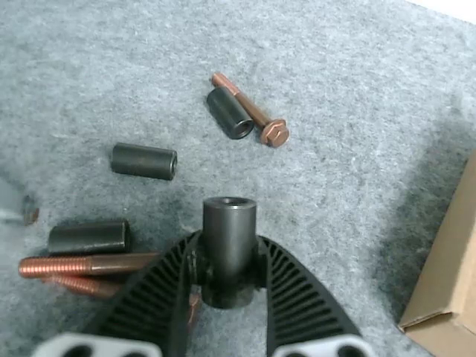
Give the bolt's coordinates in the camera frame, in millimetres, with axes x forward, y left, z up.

[219, -2, 44]

